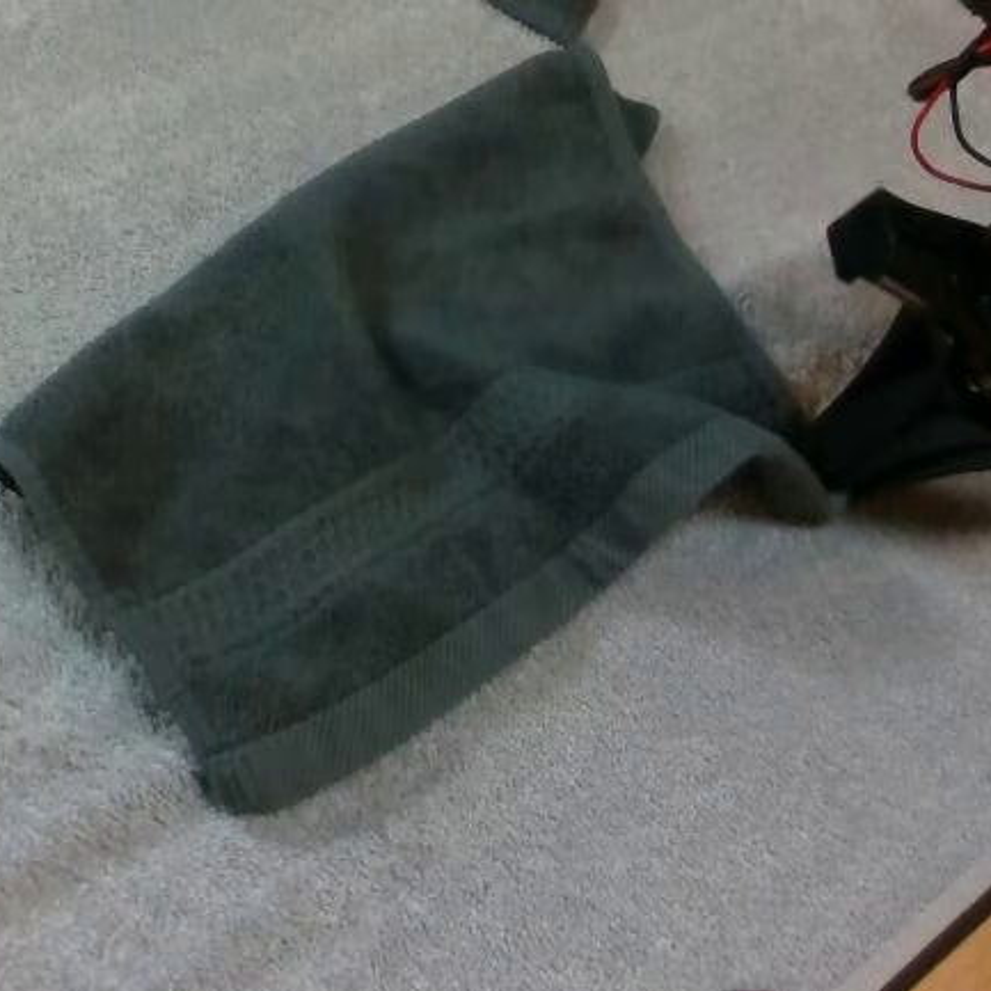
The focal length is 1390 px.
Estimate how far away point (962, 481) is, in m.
0.45
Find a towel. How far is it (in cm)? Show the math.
Pixel: (360, 458)
Edges: (275, 206), (521, 653)
Apparent size = √((521 − 275)² + (653 − 206)²) = 510 px
True size ≈ 16.1 cm
Depth = focal length × true size / apparent size = 1390 × 16.1 / 510 = 43.9 cm
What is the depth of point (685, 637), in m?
0.40
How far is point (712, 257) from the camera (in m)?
0.47
